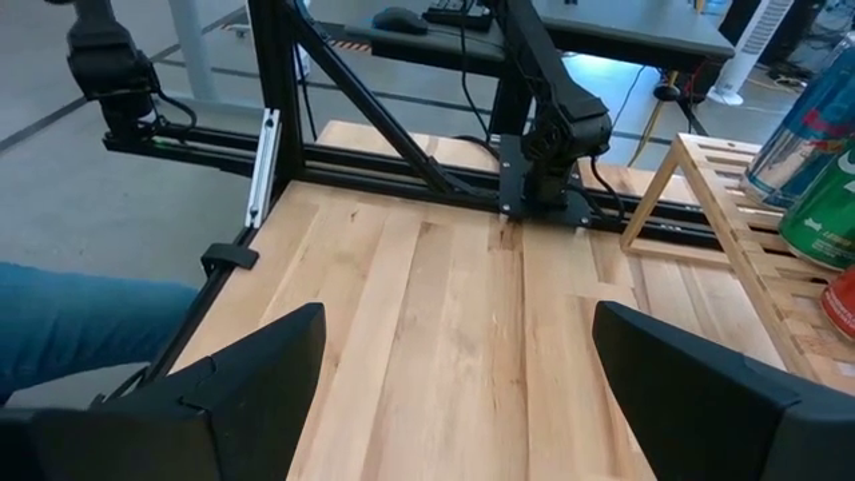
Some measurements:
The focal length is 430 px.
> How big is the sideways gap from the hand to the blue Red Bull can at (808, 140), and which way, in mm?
298 millimeters right
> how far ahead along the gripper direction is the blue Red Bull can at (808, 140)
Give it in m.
0.255 meters
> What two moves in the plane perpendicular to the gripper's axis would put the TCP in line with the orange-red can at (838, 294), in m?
0.263 meters right; 0.075 meters down
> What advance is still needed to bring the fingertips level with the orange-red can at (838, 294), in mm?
157 millimeters
